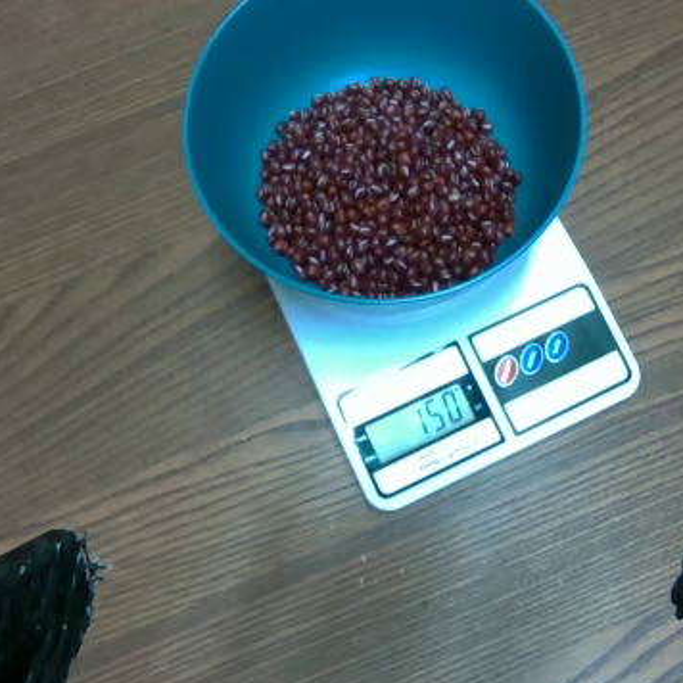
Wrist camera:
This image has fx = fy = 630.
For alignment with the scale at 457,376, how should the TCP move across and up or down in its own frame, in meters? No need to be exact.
0.03 m to the right / 0.08 m down
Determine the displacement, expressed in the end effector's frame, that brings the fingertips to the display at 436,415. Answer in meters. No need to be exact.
0.02 m to the right / 0.10 m down / 0.19 m forward
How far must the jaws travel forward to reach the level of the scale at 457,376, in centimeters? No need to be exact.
About 21 cm
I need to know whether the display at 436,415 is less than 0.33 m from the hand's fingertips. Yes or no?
Yes
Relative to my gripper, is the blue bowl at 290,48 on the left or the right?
Left
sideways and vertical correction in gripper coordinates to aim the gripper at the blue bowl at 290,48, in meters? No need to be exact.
0.05 m to the left / 0.07 m up
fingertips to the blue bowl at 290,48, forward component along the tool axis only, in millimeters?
About 266 mm
